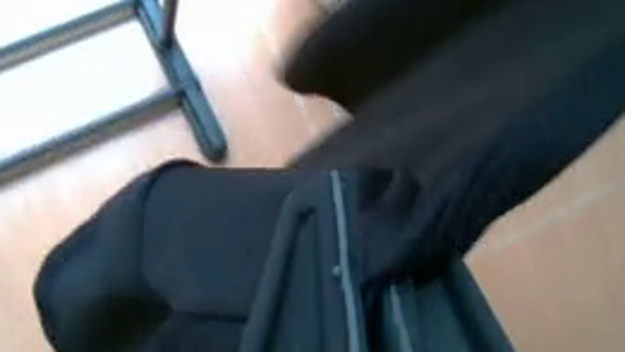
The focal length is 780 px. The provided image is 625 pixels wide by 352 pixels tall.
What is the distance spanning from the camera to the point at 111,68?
125.2cm

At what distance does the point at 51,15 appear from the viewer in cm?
124.4

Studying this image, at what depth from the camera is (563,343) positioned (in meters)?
1.34

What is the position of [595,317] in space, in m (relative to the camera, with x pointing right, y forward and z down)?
(0.494, 1.358, 0.248)

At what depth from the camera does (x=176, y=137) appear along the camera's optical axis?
4.126 feet

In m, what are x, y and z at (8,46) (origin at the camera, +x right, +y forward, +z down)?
(-0.469, 1.207, -0.198)

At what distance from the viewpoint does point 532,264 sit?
134.7 cm

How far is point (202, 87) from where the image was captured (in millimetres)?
1300

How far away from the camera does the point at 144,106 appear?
1.24 m

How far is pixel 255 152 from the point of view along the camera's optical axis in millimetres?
1303

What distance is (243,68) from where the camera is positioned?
132.1cm
